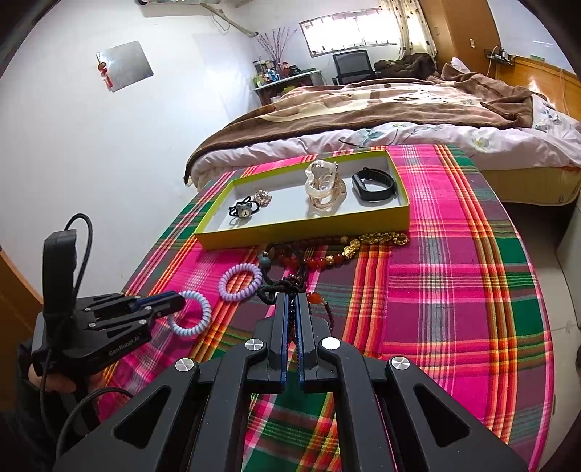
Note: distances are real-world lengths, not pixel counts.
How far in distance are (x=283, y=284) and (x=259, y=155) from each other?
720mm

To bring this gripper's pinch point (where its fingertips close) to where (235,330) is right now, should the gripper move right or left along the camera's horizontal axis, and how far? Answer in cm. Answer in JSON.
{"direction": "left", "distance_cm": 5.3}

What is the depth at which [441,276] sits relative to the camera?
169mm

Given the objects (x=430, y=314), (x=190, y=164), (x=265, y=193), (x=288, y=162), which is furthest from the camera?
(x=190, y=164)

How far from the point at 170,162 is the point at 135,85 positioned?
69.8 centimetres

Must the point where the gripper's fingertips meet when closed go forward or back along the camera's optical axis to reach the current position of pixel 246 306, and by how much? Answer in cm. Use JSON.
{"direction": "forward", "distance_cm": 9.3}

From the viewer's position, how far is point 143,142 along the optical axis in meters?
1.182

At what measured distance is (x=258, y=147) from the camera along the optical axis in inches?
30.41

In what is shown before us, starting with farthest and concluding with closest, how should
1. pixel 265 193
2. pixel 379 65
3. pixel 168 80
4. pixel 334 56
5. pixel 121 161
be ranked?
1. pixel 334 56
2. pixel 379 65
3. pixel 168 80
4. pixel 121 161
5. pixel 265 193

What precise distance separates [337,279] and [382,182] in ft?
0.557

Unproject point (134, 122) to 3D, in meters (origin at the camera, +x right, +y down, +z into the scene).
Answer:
(-1.047, -0.826, 1.077)

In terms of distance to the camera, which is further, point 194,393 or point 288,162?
point 288,162

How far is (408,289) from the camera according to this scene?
0.174 meters

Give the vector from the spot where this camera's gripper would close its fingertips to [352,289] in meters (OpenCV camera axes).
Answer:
(0.057, 0.006, 0.067)

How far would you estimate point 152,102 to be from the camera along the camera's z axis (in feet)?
3.811

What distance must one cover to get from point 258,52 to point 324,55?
2.841 feet

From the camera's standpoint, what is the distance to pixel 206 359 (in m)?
0.187

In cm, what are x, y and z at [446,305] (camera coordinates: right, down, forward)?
(13.3, 5.2, 14.8)

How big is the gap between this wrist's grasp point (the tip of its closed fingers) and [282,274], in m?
0.110

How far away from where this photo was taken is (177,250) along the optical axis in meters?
0.351

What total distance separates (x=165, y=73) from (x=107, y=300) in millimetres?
1898

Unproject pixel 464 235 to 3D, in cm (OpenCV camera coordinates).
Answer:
(19.1, -1.0, 18.7)

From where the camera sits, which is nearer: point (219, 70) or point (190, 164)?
point (190, 164)

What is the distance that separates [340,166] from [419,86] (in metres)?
1.588

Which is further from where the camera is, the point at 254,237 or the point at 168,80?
the point at 168,80

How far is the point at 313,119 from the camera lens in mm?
844

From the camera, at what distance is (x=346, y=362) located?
0.209ft
